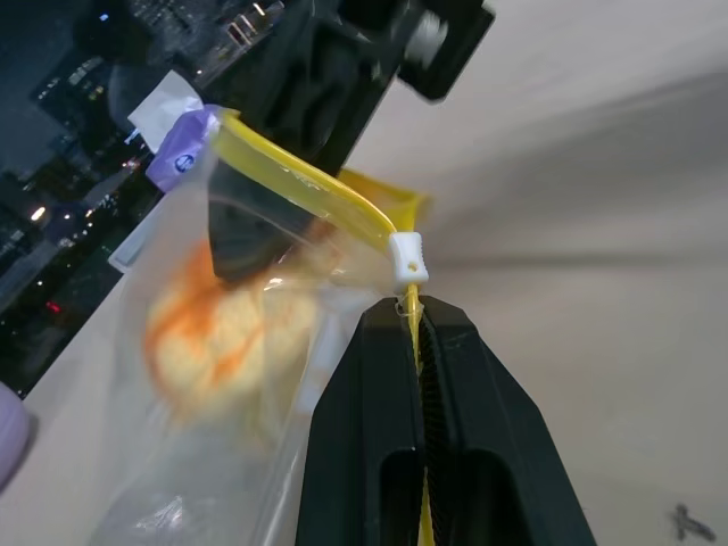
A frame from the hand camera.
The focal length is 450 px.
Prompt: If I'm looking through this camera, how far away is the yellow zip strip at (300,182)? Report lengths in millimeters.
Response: 114 millimeters

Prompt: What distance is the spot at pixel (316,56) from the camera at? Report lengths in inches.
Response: 4.5 inches

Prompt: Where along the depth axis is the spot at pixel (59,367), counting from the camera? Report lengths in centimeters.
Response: 45.6 centimeters

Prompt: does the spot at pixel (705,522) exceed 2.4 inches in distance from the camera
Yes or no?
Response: Yes

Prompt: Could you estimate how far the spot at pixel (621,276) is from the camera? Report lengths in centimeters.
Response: 14.5 centimeters

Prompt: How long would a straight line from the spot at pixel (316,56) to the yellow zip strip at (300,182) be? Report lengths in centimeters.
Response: 3.3 centimeters

